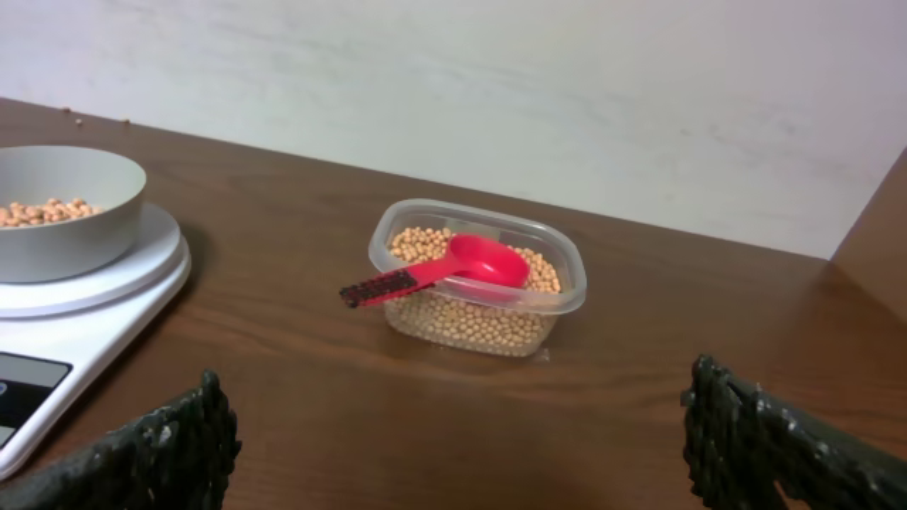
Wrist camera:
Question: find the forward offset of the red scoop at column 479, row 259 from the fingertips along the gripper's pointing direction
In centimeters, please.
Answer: The red scoop at column 479, row 259: 24.6 centimeters.

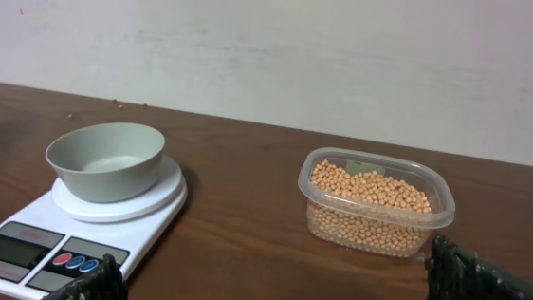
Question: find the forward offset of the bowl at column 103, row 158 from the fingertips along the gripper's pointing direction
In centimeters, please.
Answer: The bowl at column 103, row 158: 28.3 centimeters.

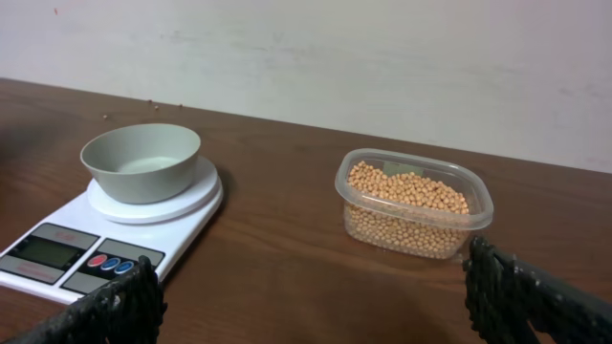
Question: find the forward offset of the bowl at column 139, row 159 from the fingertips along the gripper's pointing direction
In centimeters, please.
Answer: The bowl at column 139, row 159: 28.3 centimeters.

